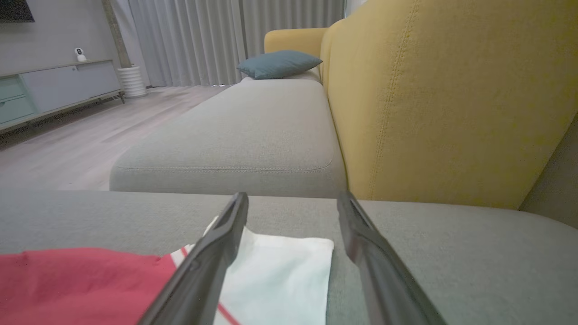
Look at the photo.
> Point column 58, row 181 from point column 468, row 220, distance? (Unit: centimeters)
166.4 cm
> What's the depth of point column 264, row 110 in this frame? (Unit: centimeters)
72.3 cm
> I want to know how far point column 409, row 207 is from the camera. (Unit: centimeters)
30.1 cm
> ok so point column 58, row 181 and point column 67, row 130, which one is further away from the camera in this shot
point column 67, row 130
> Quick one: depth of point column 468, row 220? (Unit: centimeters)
27.2 cm
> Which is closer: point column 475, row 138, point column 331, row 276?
point column 331, row 276
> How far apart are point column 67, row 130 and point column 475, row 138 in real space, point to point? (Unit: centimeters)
268.9 cm
